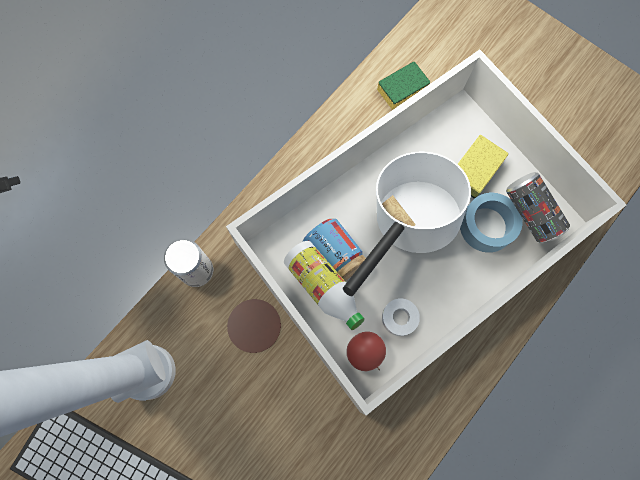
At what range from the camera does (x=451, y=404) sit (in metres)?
0.999

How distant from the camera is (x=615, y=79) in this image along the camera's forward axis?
46.42 inches

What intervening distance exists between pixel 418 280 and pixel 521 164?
1.091 ft

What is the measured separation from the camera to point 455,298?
1047mm

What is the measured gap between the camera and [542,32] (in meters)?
1.208

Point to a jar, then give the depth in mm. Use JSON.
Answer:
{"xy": [336, 247], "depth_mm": 985}

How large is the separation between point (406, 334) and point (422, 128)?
1.427 feet

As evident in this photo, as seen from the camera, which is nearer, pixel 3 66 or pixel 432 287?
pixel 432 287

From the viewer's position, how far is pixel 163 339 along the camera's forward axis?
1024mm

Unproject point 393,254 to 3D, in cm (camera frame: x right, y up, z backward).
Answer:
(14.5, -2.9, -106.9)

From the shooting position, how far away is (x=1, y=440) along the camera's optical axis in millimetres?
1624

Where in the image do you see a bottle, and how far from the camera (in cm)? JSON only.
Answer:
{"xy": [322, 283], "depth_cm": 92.0}

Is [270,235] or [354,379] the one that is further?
[270,235]

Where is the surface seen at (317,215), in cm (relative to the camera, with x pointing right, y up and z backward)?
(-0.5, 4.9, -108.8)

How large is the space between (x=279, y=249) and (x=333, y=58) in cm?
114.1

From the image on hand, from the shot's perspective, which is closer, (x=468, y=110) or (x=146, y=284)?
(x=468, y=110)

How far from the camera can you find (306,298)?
3.426 ft

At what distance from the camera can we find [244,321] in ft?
3.381

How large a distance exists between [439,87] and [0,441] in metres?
1.598
